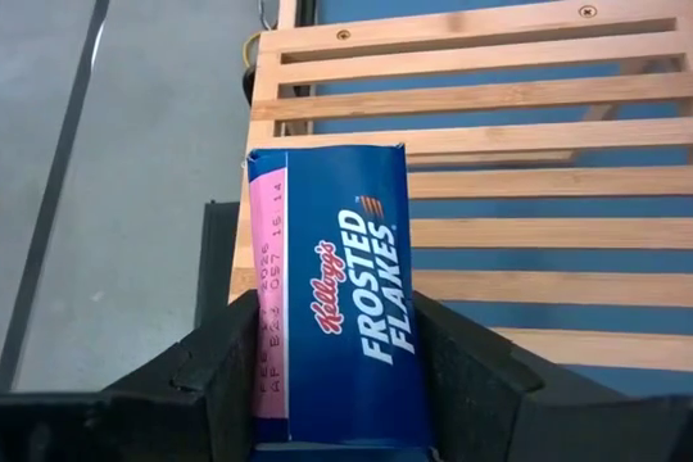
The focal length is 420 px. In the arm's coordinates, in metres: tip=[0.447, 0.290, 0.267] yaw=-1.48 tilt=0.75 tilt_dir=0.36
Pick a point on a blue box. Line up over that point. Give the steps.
Blue box: at (338, 295)
Spot straight below the gripper: (333, 307)
Gap right in the image ≈ 0.005 m
Gap up in the image ≈ -0.003 m
Image right, in the arm's axes = (cos(yaw), sin(yaw)) = (cos(-1.48), sin(-1.48)) = (0.091, -0.996)
Image up, in the arm's axes = (-sin(yaw), cos(yaw)) = (0.996, 0.091)
Move = gap right * image right + gap up * image up = 0.005 * (0.091, -0.996) + (-0.003) * (0.996, 0.091) = (-0.003, -0.005) m
Target = tip + move = (0.447, 0.290) + (-0.003, -0.005) = (0.444, 0.285) m
Length of the move = sqrt((-0.003)^2 + (-0.005)^2) = 0.006 m
Lined up already (within 0.02 m)? 0.006 < 0.02, so yes
